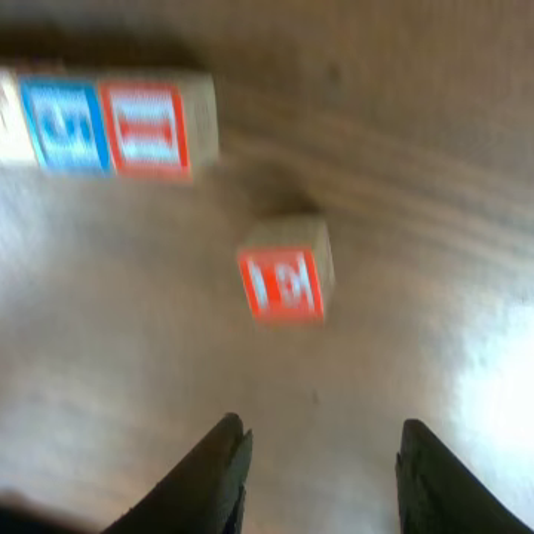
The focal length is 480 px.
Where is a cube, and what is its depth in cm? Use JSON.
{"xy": [285, 261], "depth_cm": 18.3}
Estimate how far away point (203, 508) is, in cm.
6.5
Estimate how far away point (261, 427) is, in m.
0.27
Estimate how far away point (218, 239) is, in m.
0.22
